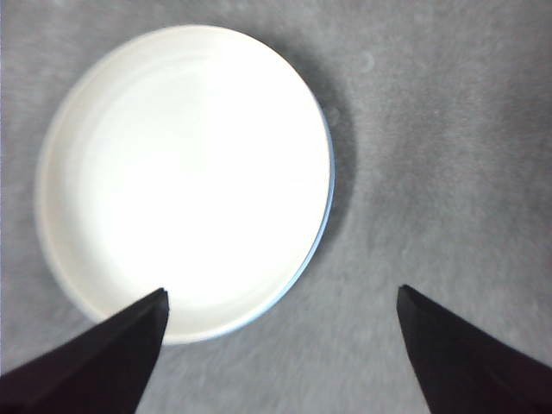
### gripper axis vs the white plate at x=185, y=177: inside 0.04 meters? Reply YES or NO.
NO

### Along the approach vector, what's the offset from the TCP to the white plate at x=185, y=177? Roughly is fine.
approx. 0.17 meters

